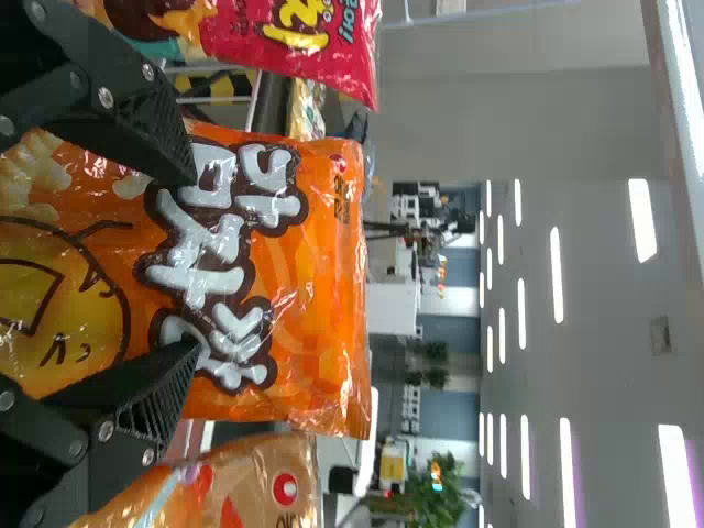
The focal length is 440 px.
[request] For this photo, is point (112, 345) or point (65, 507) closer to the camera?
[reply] point (65, 507)
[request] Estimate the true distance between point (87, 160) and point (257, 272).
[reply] about 3.2 inches
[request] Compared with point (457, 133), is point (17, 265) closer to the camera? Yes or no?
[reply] yes
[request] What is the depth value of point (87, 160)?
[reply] about 6.8 inches
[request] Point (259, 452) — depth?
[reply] about 7.5 inches
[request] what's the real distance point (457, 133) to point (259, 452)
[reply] about 76.2 inches
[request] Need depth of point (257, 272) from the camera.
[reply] about 7.7 inches
